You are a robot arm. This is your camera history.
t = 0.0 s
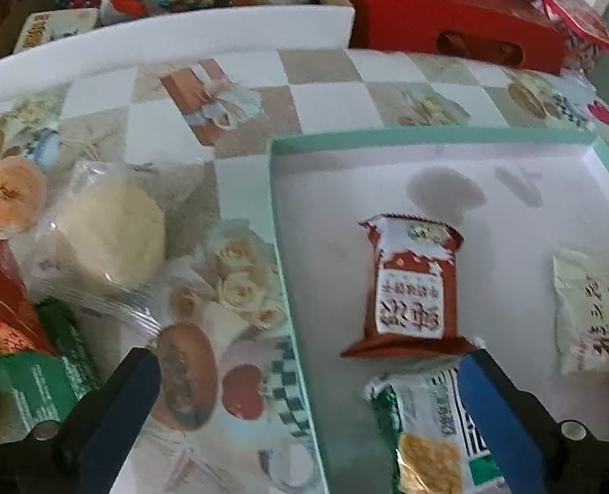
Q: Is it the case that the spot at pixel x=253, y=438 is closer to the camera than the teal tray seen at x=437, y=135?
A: Yep.
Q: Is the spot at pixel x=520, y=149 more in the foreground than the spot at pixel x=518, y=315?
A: Nope.
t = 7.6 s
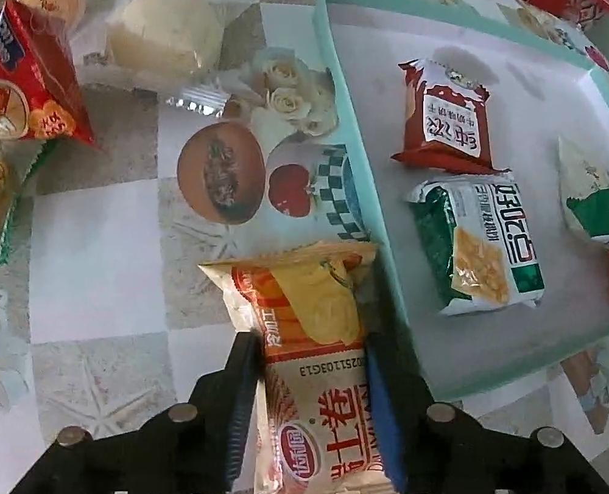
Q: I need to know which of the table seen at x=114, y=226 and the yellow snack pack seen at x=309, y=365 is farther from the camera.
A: table
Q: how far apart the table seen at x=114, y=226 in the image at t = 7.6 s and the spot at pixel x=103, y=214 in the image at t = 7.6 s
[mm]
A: 8
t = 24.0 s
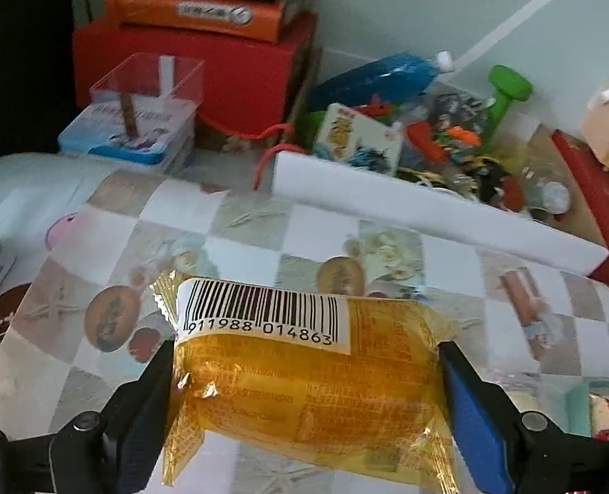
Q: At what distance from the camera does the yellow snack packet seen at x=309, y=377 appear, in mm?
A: 93
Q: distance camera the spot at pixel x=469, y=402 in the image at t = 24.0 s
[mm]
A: 80
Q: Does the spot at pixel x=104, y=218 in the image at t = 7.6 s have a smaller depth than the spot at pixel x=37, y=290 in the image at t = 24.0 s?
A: Yep.
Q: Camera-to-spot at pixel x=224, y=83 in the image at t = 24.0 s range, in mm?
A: 400
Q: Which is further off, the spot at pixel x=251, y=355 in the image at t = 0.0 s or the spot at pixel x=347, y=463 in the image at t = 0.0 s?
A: spot at pixel x=251, y=355 in the image at t = 0.0 s
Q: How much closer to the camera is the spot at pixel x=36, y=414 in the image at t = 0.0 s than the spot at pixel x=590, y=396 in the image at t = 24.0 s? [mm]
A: 111
